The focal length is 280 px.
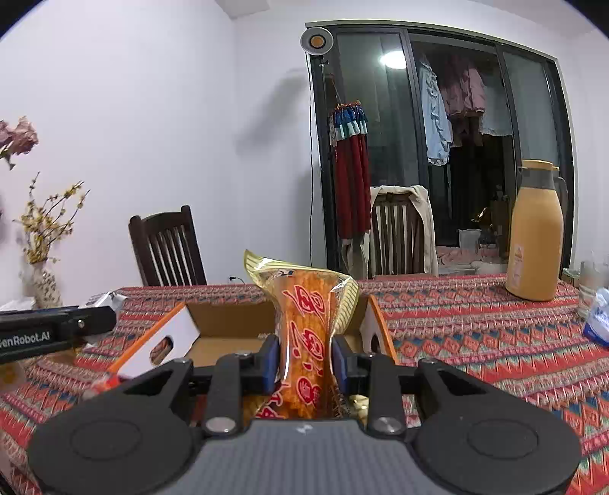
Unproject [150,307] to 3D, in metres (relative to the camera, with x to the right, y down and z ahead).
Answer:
(-0.392, 0.083, 0.640)

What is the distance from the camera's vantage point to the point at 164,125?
103.3cm

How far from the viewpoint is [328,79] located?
1.69 m

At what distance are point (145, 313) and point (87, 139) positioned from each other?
605mm

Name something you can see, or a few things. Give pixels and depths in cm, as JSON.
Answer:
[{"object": "tan thermos jug", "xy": [537, 236], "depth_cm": 44.7}]

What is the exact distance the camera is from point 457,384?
0.07 metres

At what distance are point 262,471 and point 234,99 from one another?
221.4 cm

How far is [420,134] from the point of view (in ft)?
5.82

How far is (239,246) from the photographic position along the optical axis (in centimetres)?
191.9

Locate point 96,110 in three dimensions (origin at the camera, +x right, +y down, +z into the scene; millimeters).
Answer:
(-695, -549, 626)

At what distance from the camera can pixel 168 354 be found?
389 mm

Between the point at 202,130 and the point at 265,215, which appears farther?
the point at 265,215

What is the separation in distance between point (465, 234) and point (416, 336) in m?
3.45

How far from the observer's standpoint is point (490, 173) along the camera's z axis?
298.8 cm

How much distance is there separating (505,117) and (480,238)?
1691 millimetres

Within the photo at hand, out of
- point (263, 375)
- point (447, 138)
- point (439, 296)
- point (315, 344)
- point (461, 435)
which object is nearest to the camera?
point (461, 435)

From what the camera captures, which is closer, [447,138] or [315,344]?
[315,344]

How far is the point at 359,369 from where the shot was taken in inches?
3.78
